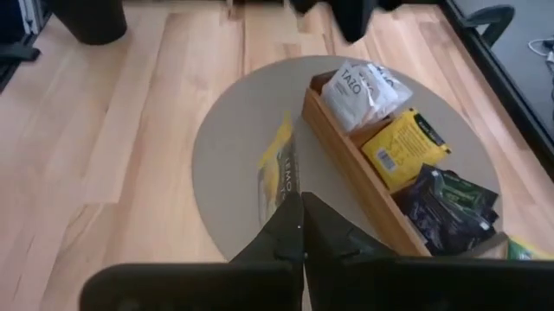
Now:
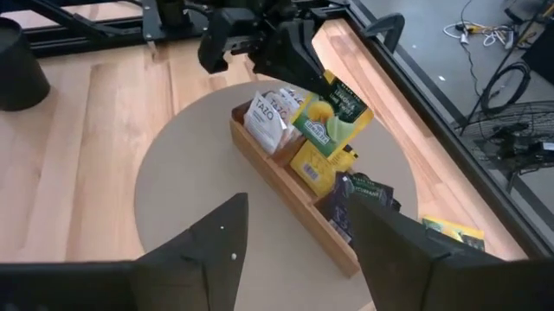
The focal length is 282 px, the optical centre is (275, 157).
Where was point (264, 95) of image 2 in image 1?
[352, 66]
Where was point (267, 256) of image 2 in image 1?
hidden
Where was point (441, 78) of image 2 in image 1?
hidden
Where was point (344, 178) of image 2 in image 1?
[434, 172]
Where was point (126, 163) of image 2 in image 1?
[190, 114]
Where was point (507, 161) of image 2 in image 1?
out of view
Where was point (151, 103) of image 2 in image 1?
[222, 59]
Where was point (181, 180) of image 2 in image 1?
[243, 141]
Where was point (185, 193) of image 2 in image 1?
[246, 155]
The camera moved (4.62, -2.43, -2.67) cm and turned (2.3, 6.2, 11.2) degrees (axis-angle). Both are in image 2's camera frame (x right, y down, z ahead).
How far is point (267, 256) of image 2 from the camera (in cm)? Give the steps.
Match in image 1: hidden, so can't triangulate
Depth ≈ 32.6 cm
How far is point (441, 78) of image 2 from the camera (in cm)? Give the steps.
Match in image 1: hidden, so can't triangulate
Depth ≈ 184.3 cm
